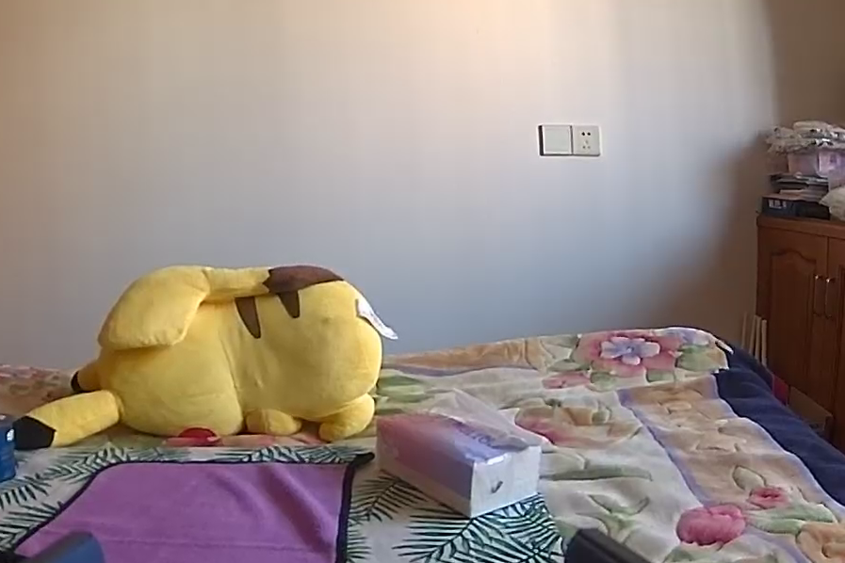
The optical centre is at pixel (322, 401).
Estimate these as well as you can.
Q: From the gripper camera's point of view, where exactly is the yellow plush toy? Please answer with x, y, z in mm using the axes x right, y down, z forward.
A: (-90, -26, 899)
